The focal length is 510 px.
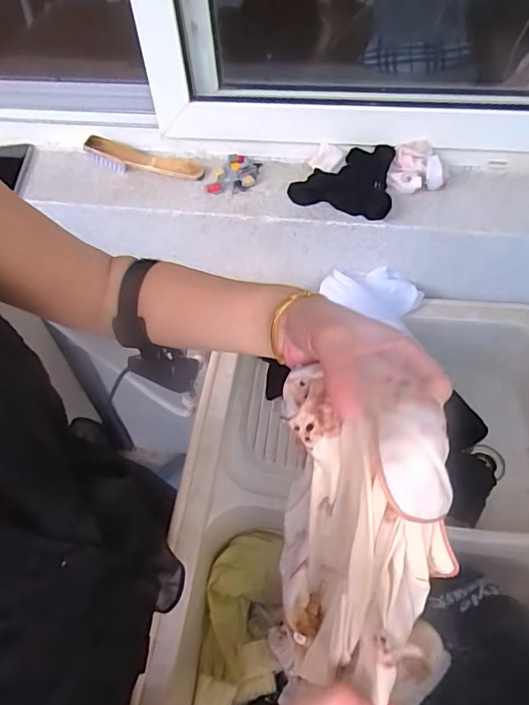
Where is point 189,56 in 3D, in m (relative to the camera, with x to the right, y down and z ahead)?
(-0.113, -0.443, 0.756)

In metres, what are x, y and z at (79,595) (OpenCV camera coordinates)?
(-0.130, 0.171, 0.357)

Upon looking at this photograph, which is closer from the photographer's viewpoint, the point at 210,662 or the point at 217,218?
the point at 210,662

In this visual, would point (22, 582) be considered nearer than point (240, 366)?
Yes

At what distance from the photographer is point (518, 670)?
60.7cm

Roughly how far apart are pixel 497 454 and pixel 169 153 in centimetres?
73.2

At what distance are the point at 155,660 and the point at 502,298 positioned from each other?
702 millimetres

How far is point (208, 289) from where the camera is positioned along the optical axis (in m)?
0.418

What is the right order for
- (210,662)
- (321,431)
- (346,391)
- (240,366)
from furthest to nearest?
(240,366) > (210,662) > (321,431) > (346,391)

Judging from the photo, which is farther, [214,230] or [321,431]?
[214,230]

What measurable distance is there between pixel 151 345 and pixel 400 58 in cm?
171.7

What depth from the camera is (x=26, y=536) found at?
0.964ft

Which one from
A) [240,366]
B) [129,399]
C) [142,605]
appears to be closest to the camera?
[142,605]

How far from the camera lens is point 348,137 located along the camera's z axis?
786 millimetres

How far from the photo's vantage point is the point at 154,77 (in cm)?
77.3

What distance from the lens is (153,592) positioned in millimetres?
473

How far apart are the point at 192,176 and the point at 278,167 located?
0.144 meters

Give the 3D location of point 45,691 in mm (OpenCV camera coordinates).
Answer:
(-146, 225, 336)

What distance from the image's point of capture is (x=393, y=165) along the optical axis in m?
0.782

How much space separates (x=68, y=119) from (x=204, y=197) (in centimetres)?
30.0

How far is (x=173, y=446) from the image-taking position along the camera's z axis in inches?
56.13

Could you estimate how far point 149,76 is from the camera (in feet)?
2.559

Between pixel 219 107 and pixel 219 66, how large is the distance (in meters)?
0.061
